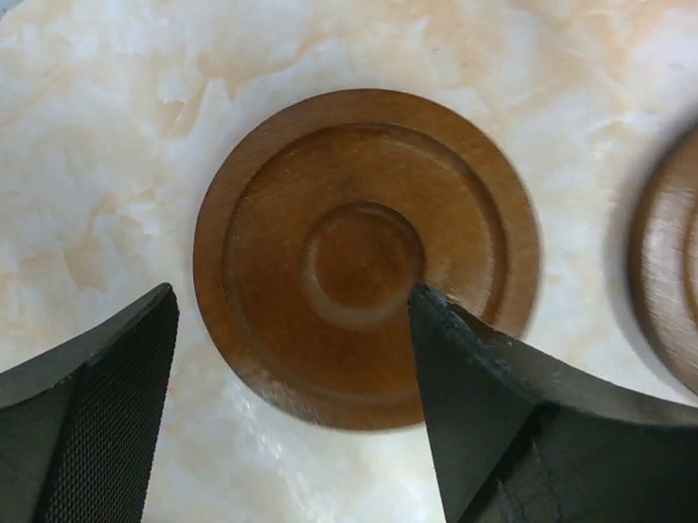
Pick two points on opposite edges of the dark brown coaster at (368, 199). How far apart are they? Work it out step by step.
Real size: about 10.8 cm
Edge pixels: (232, 366), (489, 142)
Size in pixels = sqrt((489 - 232)^2 + (366 - 142)^2) = 341 px
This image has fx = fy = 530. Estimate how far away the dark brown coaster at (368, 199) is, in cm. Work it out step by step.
Depth = focal length * real size / size in pixels = 530 * 10.8 / 341 = 16.8 cm
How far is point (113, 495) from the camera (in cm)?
9.6
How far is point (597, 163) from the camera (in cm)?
16.5
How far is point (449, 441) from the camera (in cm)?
11.2
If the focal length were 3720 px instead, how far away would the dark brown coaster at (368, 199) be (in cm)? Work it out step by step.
Depth = focal length * real size / size in pixels = 3720 * 10.8 / 341 = 117.8 cm
